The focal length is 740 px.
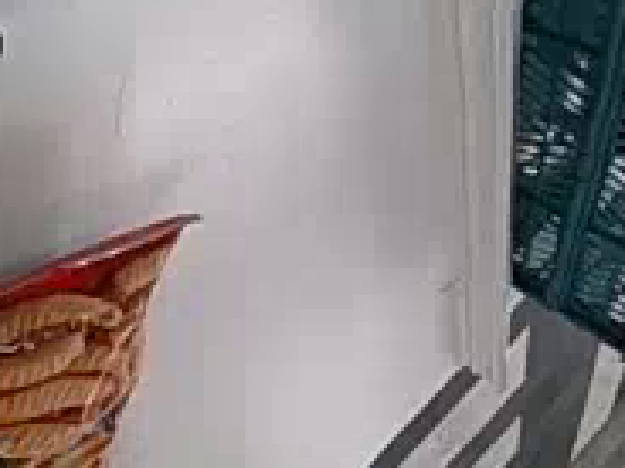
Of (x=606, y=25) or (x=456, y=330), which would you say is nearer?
(x=606, y=25)

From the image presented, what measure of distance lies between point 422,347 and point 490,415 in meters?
3.331

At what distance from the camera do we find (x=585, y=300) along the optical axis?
0.507 meters

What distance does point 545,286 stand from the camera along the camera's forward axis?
1.733 ft

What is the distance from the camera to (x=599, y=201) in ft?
1.472

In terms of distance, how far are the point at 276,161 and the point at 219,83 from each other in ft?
0.200

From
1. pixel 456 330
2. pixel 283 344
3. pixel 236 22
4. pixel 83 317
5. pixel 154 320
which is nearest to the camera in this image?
pixel 83 317

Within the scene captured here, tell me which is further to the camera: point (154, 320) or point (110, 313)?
point (154, 320)

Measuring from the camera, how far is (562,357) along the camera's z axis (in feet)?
13.558

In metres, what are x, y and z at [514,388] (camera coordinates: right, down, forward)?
(1.014, 0.784, 3.767)

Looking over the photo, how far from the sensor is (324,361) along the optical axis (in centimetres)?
48.0

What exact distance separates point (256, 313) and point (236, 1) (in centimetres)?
17.5

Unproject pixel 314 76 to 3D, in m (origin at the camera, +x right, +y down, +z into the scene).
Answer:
(0.000, -0.072, 0.340)

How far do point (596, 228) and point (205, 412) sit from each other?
0.262 metres

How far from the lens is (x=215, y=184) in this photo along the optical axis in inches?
12.84

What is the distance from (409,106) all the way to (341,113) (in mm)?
56

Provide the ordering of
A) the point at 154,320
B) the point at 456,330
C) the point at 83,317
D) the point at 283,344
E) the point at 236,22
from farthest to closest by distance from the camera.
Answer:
the point at 456,330
the point at 283,344
the point at 154,320
the point at 236,22
the point at 83,317

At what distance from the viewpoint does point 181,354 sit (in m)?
0.369

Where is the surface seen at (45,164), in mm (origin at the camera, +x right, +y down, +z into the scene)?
(-94, -24, 255)

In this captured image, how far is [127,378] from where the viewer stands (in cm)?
25.4

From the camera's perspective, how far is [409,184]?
44.9 cm

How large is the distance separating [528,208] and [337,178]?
168 millimetres
